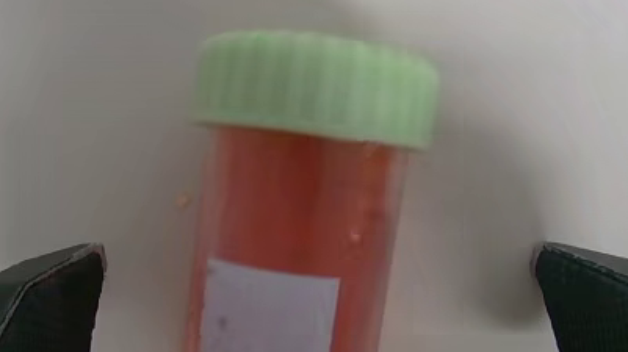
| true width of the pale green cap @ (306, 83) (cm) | 1.3 |
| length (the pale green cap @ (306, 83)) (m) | 0.035 |
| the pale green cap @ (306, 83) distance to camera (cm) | 7.8 |
